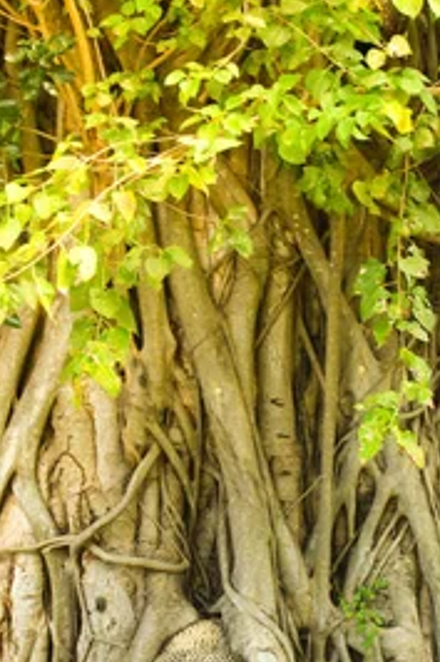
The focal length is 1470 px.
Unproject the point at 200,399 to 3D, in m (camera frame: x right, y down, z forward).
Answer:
(-0.07, 0.25, 5.38)

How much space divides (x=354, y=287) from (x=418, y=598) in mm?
1142

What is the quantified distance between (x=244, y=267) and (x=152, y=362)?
491 millimetres

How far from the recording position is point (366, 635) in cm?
515

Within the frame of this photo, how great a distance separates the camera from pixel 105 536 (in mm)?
5271

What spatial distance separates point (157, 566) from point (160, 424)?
0.52 m

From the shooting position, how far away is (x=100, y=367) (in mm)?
3905

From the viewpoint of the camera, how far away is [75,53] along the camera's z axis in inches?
213

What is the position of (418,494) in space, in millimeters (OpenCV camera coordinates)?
(717, 587, 5321)

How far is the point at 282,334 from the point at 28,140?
1.24 metres

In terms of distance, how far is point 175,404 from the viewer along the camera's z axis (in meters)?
5.39

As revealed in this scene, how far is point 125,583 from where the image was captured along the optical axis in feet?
17.1

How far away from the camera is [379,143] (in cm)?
543

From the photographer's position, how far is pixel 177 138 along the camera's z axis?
4072mm

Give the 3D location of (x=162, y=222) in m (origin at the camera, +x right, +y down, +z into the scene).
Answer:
(-0.21, -0.40, 5.39)

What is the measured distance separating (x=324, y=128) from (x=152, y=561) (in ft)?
5.91

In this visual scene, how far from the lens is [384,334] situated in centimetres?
466

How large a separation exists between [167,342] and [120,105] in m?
0.87
